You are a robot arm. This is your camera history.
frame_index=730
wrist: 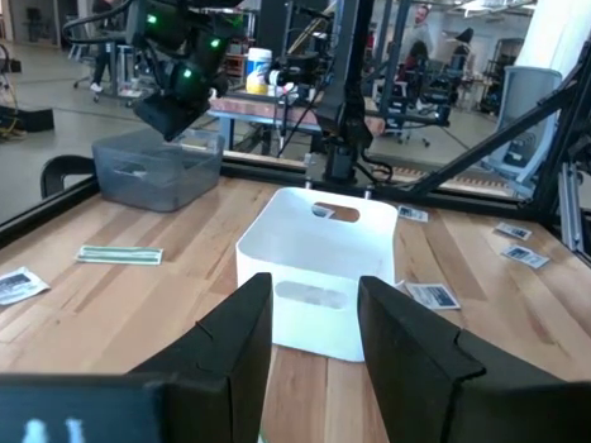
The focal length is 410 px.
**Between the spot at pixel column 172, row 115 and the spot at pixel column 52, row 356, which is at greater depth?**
The spot at pixel column 172, row 115.

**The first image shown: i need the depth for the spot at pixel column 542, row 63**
120.0 inches.

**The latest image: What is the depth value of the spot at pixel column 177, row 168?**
22.2 inches.

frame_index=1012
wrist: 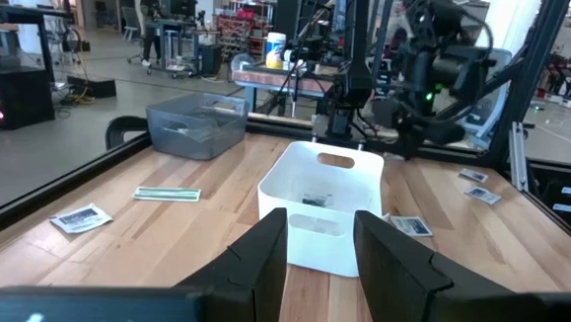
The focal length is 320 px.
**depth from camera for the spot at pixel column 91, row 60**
190.2 inches.

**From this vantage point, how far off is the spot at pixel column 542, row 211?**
20.8 inches.

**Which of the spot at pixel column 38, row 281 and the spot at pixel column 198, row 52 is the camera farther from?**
The spot at pixel column 198, row 52.

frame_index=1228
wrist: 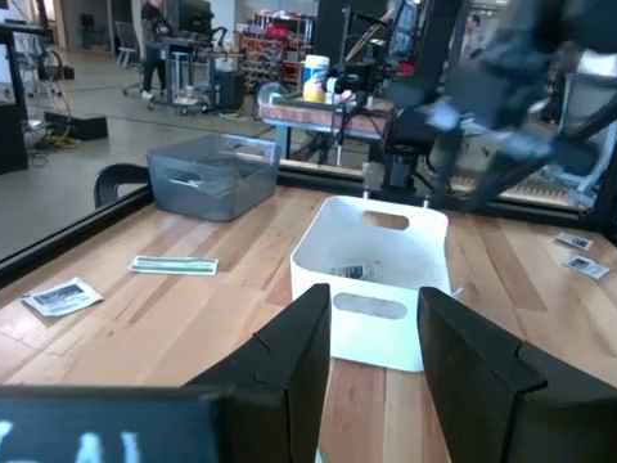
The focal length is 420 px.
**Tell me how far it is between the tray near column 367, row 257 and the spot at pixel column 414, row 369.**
7.3 inches.

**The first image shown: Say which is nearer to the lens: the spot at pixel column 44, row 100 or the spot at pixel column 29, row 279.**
The spot at pixel column 29, row 279.

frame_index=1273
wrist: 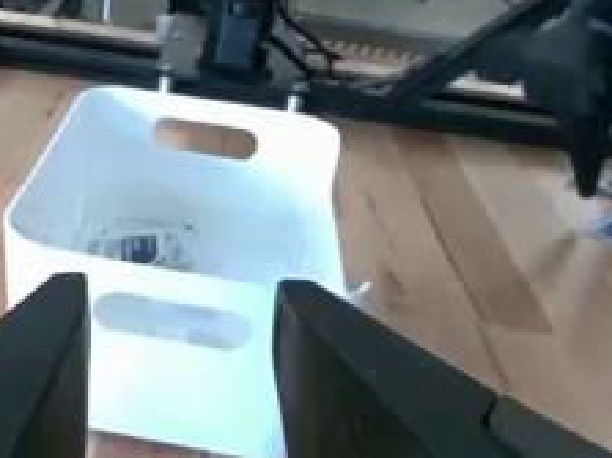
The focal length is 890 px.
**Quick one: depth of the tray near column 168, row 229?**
19.7 inches.

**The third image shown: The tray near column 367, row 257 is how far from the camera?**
19.8 inches.

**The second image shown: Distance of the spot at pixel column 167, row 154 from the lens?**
23.7 inches.

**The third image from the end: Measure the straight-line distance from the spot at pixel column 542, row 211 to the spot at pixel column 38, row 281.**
28.1 inches.

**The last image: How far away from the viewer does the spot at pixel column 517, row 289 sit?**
21.3 inches.

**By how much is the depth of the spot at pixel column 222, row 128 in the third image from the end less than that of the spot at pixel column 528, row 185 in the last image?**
3.7 inches.

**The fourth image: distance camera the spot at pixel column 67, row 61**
28.9 inches.

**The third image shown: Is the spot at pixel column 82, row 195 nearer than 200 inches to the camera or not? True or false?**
True.

